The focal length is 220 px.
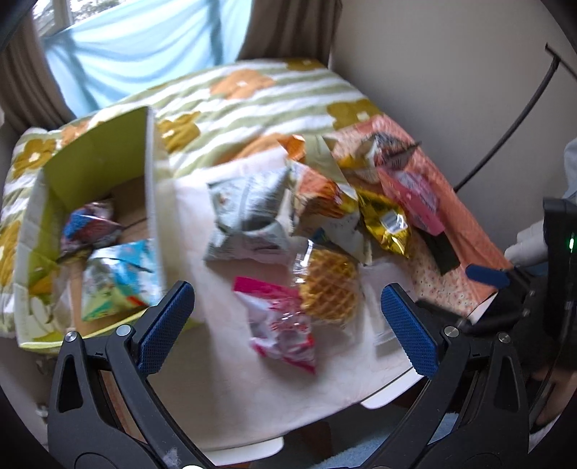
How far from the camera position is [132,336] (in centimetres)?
6.0

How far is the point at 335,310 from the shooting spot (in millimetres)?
220

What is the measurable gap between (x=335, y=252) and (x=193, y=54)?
144.0 cm

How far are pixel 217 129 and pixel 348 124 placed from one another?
448 mm

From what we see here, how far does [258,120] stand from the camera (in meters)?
0.70

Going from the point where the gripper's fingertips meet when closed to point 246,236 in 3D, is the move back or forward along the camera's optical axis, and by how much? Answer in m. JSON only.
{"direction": "forward", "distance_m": 0.104}

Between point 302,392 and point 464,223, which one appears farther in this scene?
point 464,223

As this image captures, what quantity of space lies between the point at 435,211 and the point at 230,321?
11.91 inches

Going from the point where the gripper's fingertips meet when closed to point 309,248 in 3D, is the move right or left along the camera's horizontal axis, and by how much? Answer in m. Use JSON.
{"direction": "right", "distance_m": 0.023}

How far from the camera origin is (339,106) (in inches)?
30.08

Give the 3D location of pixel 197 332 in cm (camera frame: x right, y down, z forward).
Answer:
(-10.8, 13.4, 22.6)

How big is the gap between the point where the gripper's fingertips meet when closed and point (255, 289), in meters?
0.09

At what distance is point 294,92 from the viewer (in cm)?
81.6

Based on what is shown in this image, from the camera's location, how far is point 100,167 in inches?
10.96

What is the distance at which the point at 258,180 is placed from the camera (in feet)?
0.86

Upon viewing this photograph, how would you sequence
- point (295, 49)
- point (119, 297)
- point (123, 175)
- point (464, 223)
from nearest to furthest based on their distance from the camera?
point (119, 297)
point (464, 223)
point (123, 175)
point (295, 49)

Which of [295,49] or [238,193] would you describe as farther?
[295,49]

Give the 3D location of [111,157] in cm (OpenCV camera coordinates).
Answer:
(-30.3, -10.8, 28.1)

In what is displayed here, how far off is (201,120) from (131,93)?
33.83 inches

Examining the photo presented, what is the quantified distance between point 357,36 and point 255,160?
1051 millimetres

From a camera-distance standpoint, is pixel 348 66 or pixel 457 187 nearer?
pixel 457 187

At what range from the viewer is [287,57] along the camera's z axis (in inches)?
41.76

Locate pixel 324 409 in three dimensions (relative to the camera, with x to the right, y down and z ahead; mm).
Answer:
(43, 219, 186)

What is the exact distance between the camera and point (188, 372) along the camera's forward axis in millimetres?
199

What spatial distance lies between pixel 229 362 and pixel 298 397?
90mm

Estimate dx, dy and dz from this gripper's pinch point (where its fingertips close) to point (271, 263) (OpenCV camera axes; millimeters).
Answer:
(-21, 20, 148)

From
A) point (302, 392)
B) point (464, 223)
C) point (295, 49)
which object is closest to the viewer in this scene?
point (302, 392)
